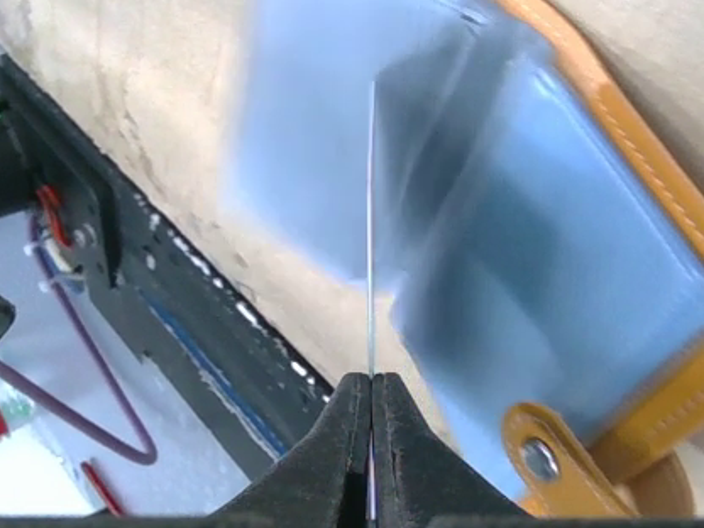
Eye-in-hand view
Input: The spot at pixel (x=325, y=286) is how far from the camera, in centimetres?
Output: 25.7 centimetres
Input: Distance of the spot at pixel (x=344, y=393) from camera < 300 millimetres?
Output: yes
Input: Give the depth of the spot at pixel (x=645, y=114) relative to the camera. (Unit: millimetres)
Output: 138 millimetres
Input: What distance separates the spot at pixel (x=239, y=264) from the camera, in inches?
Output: 11.9 inches
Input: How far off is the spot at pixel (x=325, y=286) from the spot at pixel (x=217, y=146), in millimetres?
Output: 69 millimetres
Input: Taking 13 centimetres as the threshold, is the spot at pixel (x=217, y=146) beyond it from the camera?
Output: yes
